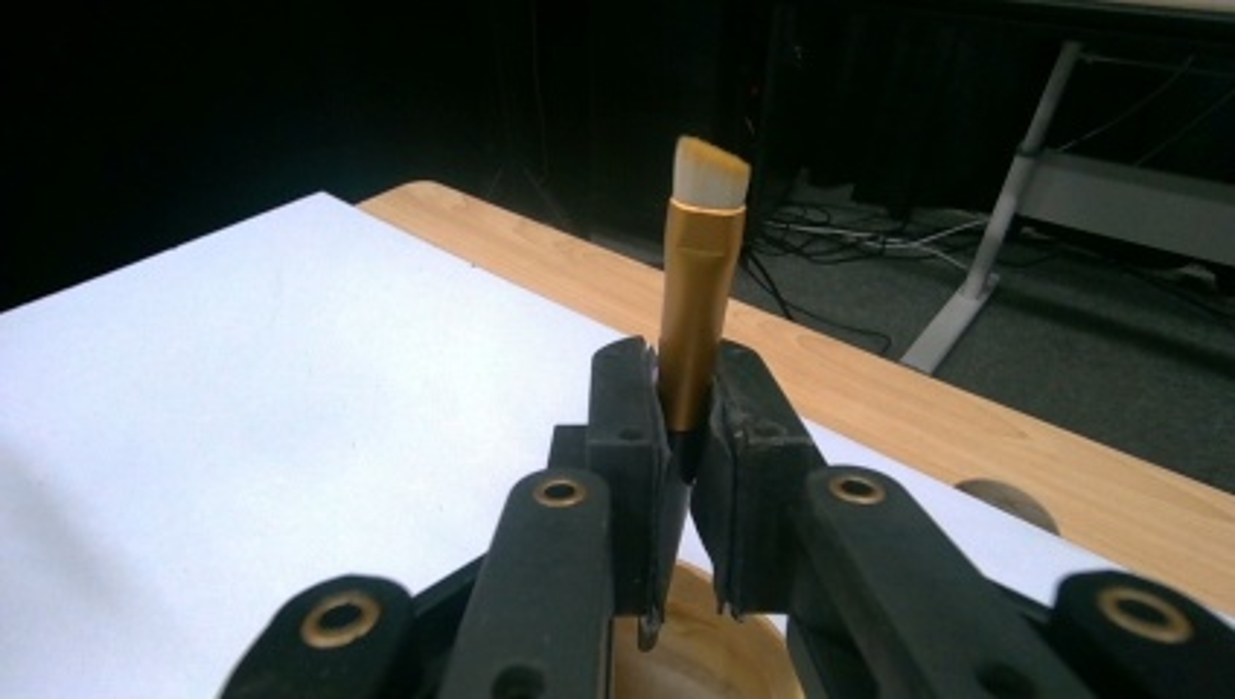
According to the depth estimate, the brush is 8.0 cm from the camera.
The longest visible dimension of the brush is 4.0 cm.
